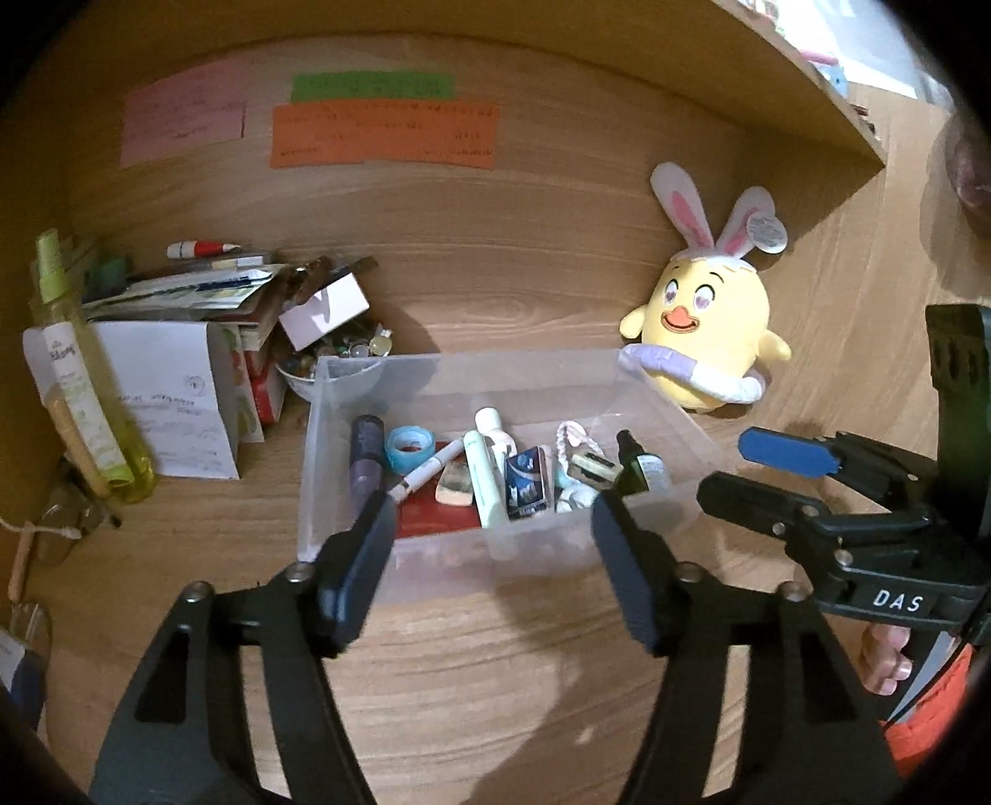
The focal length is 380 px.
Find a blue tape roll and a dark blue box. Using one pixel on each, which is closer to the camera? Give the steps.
Blue tape roll: pixel (408, 446), depth ≈ 28.7 cm
Dark blue box: pixel (527, 483), depth ≈ 25.0 cm
Comparison: 25.0 < 28.7
Answer: dark blue box
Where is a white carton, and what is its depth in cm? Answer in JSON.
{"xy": [328, 311], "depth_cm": 27.9}
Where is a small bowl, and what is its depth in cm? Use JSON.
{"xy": [297, 384], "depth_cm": 28.3}
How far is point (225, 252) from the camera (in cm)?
26.0
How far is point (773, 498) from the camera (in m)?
0.110
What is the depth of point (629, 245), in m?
0.400
